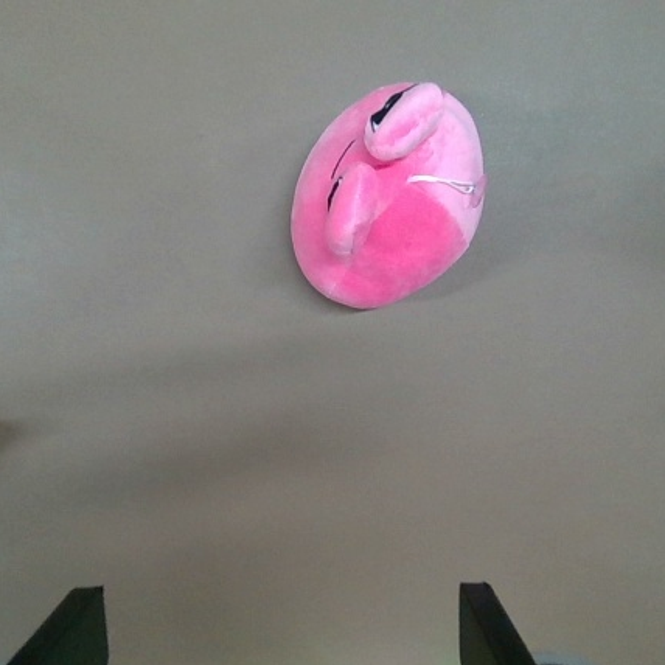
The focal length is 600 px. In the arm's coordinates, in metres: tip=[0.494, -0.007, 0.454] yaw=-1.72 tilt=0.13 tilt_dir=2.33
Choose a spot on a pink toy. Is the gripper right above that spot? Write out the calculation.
Pink toy: at (389, 202)
Spot straight below the gripper: (343, 337)
Gap right in the image ≈ 0.040 m
Gap up in the image ≈ 0.122 m
Image right, in the arm's axes = (cos(yaw), sin(yaw)) = (cos(-1.72), sin(-1.72)) = (-0.149, -0.989)
Image up, in the arm's axes = (-sin(yaw), cos(yaw)) = (0.989, -0.149)
Move = gap right × image right + gap up × image up = 0.040 × (-0.149, -0.989) + 0.122 × (0.989, -0.149) = (0.115, -0.058) m
Target = tip + move = (0.494, -0.007) + (0.115, -0.058) = (0.609, -0.065) m
Length of the move = √(0.115² + (-0.058)²) = 0.129 m
Lined up (within 0.02 m)? 0.129 ≥ 0.02, so no
